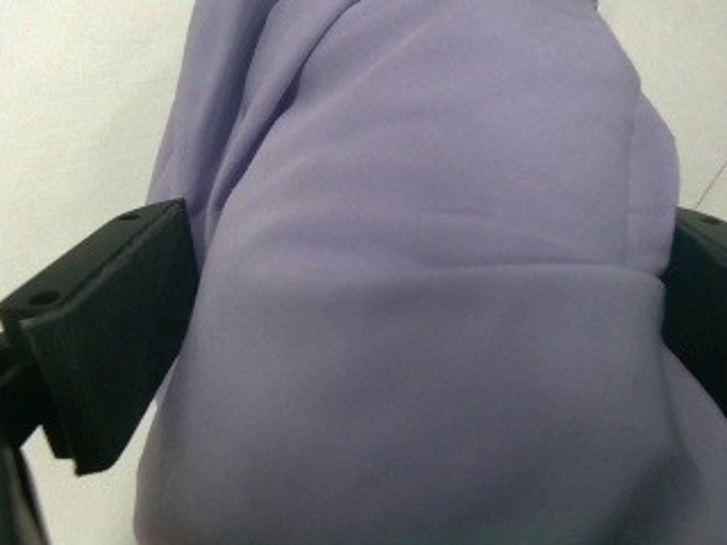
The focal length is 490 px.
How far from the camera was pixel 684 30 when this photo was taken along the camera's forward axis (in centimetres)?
14.9

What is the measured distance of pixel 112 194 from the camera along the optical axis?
0.454 feet

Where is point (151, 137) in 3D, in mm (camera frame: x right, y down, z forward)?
(-61, -39, 142)

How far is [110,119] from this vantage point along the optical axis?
14.3cm

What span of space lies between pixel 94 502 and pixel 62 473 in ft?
0.035

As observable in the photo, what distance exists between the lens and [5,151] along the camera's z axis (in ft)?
0.463

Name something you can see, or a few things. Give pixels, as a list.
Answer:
- cloth (405, 112)

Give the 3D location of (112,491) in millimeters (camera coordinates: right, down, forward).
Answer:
(-62, 54, 122)

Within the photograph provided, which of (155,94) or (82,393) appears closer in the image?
(82,393)

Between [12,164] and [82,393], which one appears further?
[12,164]

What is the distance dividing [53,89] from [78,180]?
31 millimetres

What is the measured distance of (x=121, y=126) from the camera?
14.3cm

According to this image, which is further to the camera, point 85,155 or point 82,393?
point 85,155

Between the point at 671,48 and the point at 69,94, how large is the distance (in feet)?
0.593

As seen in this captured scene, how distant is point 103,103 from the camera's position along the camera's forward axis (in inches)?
5.69

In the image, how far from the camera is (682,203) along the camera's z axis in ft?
0.449

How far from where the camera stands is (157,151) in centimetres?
14.1
